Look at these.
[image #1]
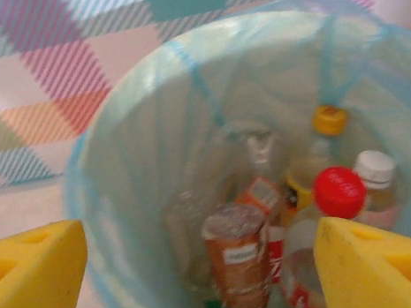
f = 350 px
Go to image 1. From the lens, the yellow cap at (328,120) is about 33.5 cm away.
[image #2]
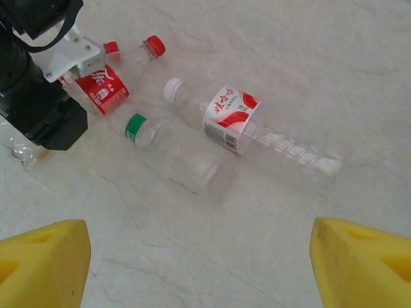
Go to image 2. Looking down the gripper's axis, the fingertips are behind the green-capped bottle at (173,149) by 25.4 cm.
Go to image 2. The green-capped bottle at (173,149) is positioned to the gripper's left.
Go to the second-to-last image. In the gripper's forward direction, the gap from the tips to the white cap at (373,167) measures 17.3 cm.
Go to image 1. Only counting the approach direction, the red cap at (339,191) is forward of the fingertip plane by 8.5 cm.
